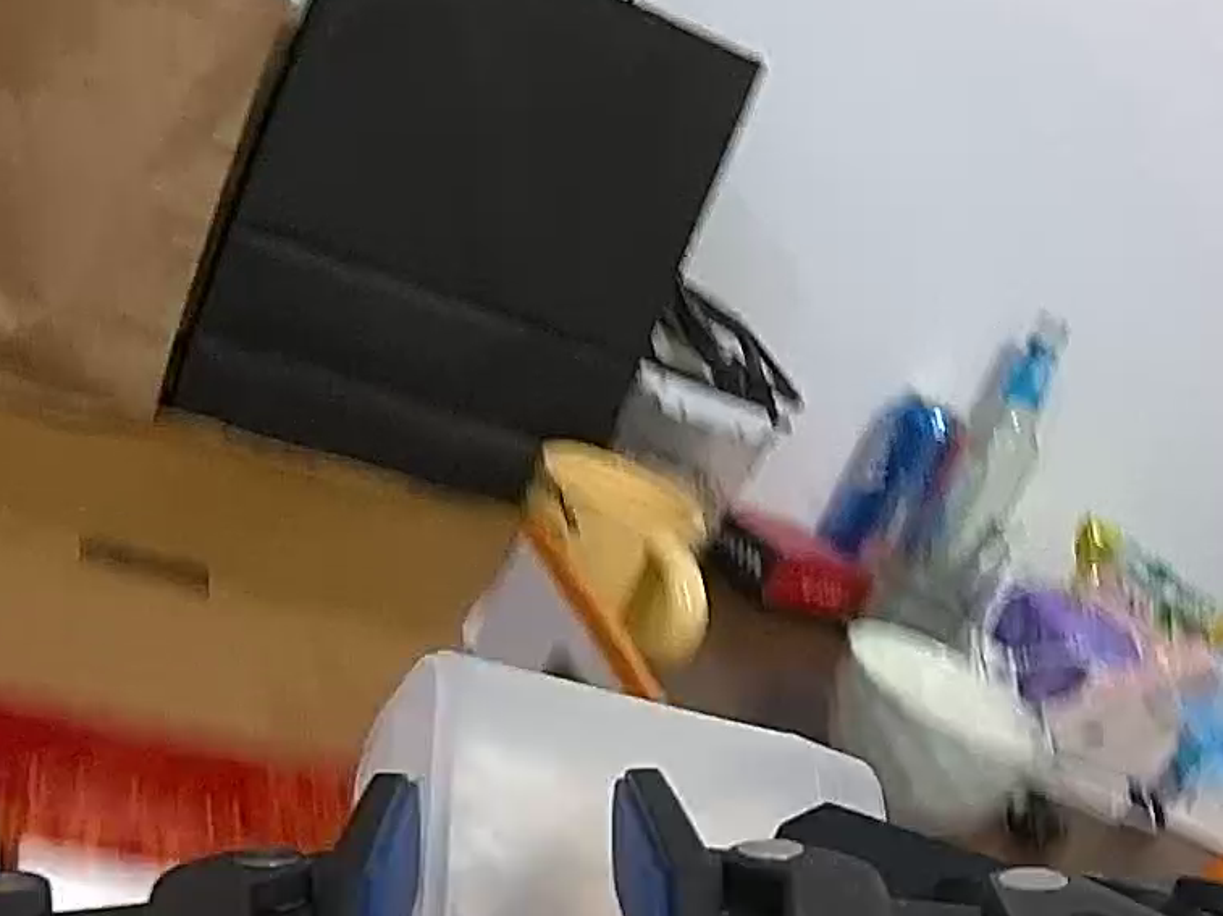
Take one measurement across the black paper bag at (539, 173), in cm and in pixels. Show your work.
Physical size ~ 24.9 cm
Opposite edges: (282, 72), (690, 232)
Apparent size = sqrt((690 - 282)**2 + (232 - 72)**2) = 438 px
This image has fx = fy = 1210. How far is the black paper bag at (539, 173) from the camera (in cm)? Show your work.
Distance from the camera = focal length * physical size / apparent size = 1210 * 24.9 / 438 = 68.8 cm
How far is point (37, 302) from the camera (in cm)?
64.5
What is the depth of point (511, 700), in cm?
17.8
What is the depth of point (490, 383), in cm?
69.4
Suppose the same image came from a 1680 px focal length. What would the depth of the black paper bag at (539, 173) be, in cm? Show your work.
Distance from the camera = focal length * physical size / apparent size = 1680 * 24.9 / 438 = 95.5 cm
